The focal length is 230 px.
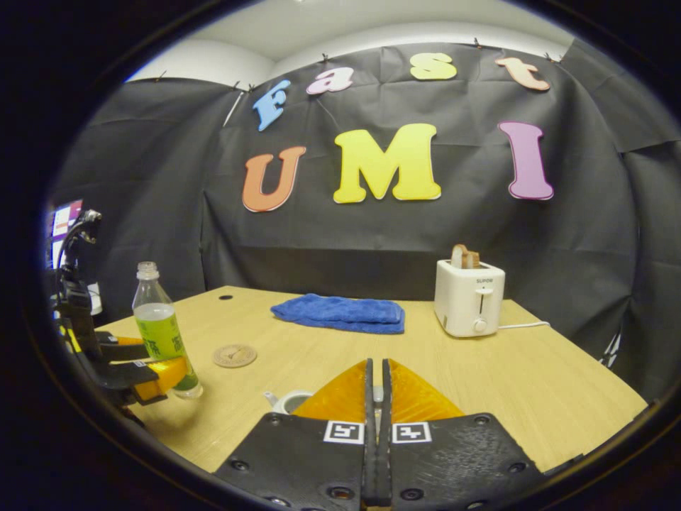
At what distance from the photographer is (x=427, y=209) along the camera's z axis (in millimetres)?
625

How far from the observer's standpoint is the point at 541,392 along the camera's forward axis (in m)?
0.159

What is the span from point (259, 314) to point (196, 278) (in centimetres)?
65.9

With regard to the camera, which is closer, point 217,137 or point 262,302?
point 262,302

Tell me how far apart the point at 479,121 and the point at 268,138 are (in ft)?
2.912

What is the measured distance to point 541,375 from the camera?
0.639 ft

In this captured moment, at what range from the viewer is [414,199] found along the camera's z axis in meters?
0.641

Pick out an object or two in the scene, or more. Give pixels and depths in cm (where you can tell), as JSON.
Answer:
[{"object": "small lid", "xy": [377, 392]}, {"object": "coaster", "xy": [235, 355], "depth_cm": 36.6}]

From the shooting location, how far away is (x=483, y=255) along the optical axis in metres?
0.562

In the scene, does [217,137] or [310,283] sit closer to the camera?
[310,283]

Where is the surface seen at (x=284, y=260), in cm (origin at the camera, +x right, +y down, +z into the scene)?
(-21.5, 2.2, 83.7)

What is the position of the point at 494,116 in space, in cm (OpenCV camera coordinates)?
(47.4, -54.6, 47.7)

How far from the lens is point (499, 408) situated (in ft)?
0.551

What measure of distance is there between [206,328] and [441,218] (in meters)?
0.746

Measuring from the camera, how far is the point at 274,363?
0.358m

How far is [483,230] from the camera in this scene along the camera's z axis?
550 millimetres

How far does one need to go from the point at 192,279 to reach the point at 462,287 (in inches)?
47.10

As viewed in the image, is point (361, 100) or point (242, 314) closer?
point (242, 314)
